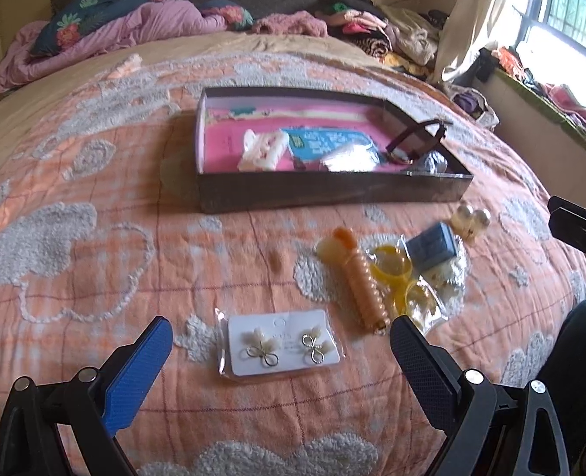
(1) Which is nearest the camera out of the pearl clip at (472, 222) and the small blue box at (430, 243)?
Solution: the small blue box
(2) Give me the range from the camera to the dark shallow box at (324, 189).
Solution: 8.8 inches
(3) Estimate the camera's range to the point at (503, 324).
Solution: 7.4 inches
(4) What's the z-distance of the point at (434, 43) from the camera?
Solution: 49.2 inches
